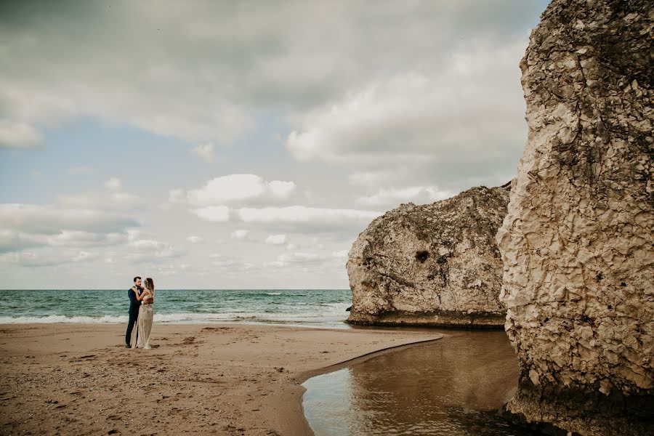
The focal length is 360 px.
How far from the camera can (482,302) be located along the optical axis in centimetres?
1784

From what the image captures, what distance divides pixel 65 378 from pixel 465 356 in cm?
959

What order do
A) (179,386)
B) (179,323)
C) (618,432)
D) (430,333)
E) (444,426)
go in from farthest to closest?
(179,323) → (430,333) → (179,386) → (444,426) → (618,432)

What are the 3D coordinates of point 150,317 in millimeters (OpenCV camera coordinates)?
(-5222, 2927, 10680)

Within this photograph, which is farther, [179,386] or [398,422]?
[179,386]

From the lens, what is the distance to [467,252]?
1912 centimetres

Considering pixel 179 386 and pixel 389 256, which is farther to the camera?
pixel 389 256

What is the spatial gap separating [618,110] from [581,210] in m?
1.37

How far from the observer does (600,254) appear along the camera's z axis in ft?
15.2

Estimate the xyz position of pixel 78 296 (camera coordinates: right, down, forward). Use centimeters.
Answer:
(-3727, 1184, 5434)

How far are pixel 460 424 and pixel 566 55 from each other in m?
5.61

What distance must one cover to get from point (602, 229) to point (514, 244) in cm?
119

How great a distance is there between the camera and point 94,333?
14078 mm

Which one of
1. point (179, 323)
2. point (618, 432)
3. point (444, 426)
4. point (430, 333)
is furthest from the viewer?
point (179, 323)

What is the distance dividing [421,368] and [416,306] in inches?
442

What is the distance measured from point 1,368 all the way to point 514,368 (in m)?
11.2

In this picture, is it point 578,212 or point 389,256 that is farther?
point 389,256

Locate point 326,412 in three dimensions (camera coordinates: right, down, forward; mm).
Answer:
(-6, 3133, 5832)

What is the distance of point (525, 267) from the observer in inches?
213

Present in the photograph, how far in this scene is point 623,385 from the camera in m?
4.45

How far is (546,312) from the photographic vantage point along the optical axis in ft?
16.9

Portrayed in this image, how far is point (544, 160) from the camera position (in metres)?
5.16

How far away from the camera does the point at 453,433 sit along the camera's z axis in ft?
16.4
